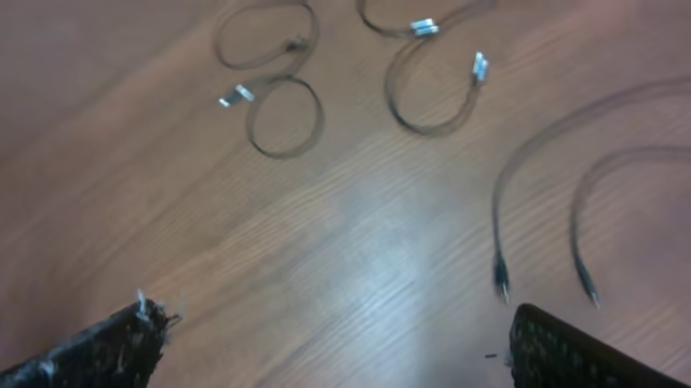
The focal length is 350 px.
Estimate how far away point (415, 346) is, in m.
0.381
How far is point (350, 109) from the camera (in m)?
0.481
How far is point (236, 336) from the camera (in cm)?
43.4
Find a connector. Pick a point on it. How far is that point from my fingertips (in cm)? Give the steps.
Where the fingertips would meet: at (341, 320), depth ≈ 9.5 cm
Connector: at (481, 65), depth ≈ 45.0 cm
Ahead = object depth - fingertip depth = 45.0 - 9.5 = 35.5 cm
Right of the fingertips ≈ 17.8 cm
Down from the fingertips ≈ -19.9 cm
Straight-line distance = √(ahead² + right² + down²) = √(35.5² + 17.8² + (-19.9)²) = 44.4 cm
